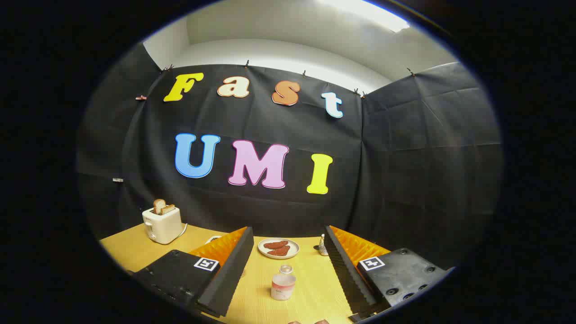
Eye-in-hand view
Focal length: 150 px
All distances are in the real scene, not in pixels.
The spot at (x=358, y=175) and the spot at (x=223, y=254) are 43.1 inches apart.
Out of the spot at (x=358, y=175) and the spot at (x=223, y=254), the one further from the camera is the spot at (x=358, y=175).
Straight-line distance, the spot at (x=315, y=215) to the spot at (x=211, y=83): 52.6 inches.
The real-world distance between the spot at (x=169, y=180) and the spot at (x=245, y=195) is approximately 21.5 inches.
Along the camera's viewing axis, the spot at (x=207, y=104) is 31.8 inches out.
